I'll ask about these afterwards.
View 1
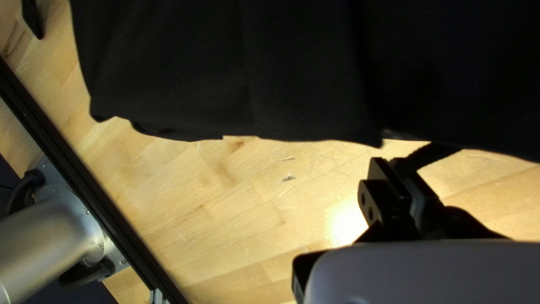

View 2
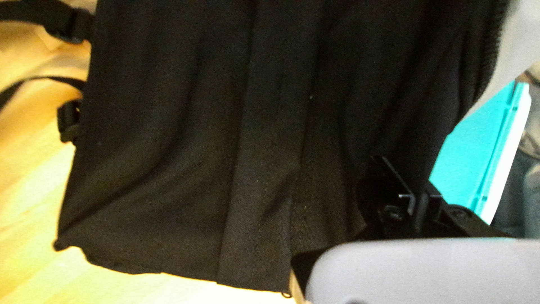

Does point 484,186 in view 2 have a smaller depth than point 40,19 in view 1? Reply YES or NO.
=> YES
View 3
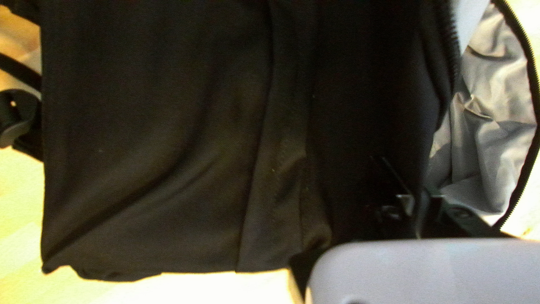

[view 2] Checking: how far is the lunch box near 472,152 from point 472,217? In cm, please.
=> 14.2cm
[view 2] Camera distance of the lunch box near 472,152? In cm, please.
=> 22.6cm
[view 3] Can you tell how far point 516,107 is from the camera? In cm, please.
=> 27.5cm
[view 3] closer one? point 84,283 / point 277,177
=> point 277,177
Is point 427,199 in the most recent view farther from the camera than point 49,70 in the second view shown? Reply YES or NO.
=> NO
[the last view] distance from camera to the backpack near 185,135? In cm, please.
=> 18.6cm
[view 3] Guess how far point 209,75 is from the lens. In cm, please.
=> 18.7cm
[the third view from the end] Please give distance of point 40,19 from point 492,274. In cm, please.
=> 42.2cm
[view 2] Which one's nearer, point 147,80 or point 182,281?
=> point 147,80
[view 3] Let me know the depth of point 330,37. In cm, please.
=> 18.2cm
